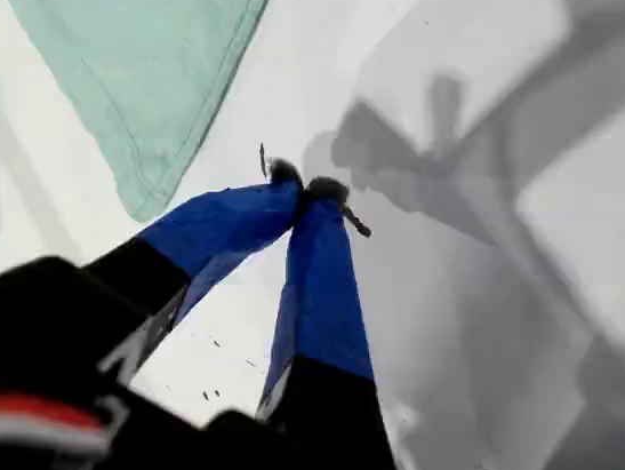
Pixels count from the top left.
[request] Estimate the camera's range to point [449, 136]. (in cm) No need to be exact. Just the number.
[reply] 18
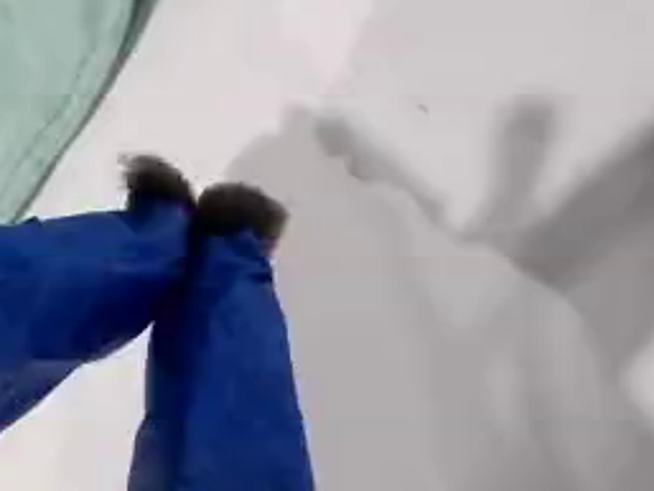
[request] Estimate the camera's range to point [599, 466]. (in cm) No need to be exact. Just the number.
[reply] 20
